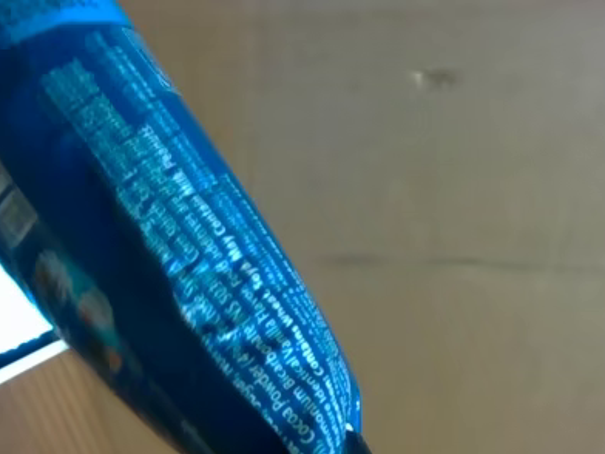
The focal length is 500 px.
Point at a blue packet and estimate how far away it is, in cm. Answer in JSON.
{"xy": [17, 90], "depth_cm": 7.7}
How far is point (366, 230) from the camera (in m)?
0.283
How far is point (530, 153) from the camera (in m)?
0.248
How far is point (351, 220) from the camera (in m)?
0.282
